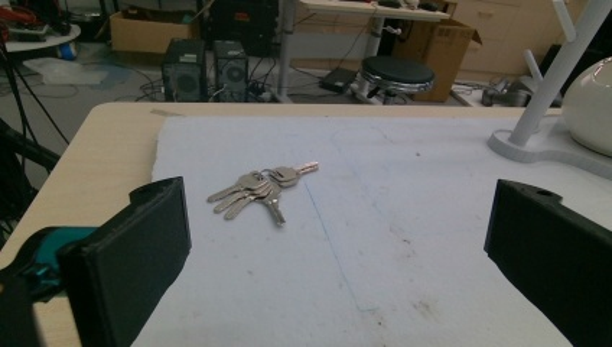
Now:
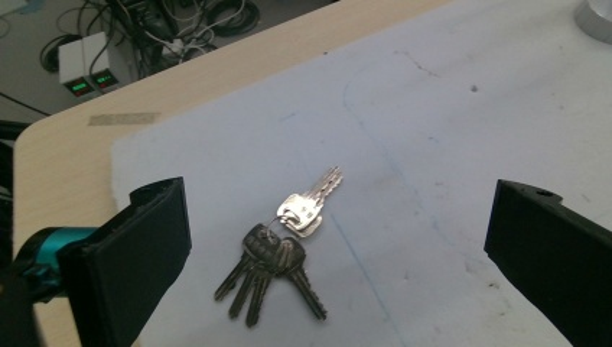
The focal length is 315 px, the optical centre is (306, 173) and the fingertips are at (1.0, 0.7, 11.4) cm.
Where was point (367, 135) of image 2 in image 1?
[341, 155]
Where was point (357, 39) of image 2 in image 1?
[349, 116]
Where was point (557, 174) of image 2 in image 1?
[463, 202]
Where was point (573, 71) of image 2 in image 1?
[482, 163]
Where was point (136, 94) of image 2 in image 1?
[190, 107]
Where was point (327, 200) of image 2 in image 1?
[304, 175]
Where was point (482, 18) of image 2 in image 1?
[431, 128]
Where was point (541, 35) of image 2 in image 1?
[466, 144]
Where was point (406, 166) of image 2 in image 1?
[363, 175]
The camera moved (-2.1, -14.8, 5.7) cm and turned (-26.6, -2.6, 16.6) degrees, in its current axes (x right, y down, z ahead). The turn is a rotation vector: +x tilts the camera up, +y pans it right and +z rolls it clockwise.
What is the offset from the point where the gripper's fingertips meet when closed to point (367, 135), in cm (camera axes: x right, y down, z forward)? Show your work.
In image 1: (341, 155)
Lens distortion: small
Corrected for the turn = (341, 155) rotated by (26.6, 2.6, -16.6) degrees = (331, -20)
Shift in y = -20 − 135 = -155 px
Pixels from centre = -20 − 173 = -193 px
Depth = (focal length × move down − pixels from centre × move ahead) / shift = (315 × (-14.8) − (-193) × 5.7) / (-155) = (-4662 − (-1100.1)) / (-155) = -3561.9 / (-155) = 23.0 cm
Right of the camera = (x − centre x) × depth / focal length = (367 − 306) × 23.0 / 315 = 4.5 cm
Down from the camera = (y − centre y) × depth / focal length = (135 − 173) × 23.0 / 315 = -2.8 cm
From the fingertips = (right, down, depth) − fingertips = (4.5, -2.8, 23.0) − (1.0, 0.7, 11.4) = (3.5, -3.5, 11.6) cm
Between the fingers? no
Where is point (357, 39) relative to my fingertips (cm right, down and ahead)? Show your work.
In image 1: (349, 116)
Lens distortion: small
Corrected for the turn = (349, 116) rotated by (26.6, 2.6, -16.6) degrees = (328, -78)
Shift in y = -78 − 39 = -117 px
Pixels from centre = -78 − 173 = -251 px
Depth = (focal length × move down − pixels from centre × move ahead) / shift = (315 × (-14.8) − (-251) × 5.7) / (-117) = (-4662 − (-1430.7)) / (-117) = -3231.3 / (-117) = 27.6 cm
Right of the camera = (x − centre x) × depth / focal length = (357 − 306) × 27.6 / 315 = 4.5 cm
Down from the camera = (y − centre y) × depth / focal length = (39 − 173) × 27.6 / 315 = -11.7 cm
From the fingertips = (right, down, depth) − fingertips = (4.5, -11.7, 27.6) − (1.0, 0.7, 11.4) = (3.5, -12.4, 16.2) cm
Between the fingers? no
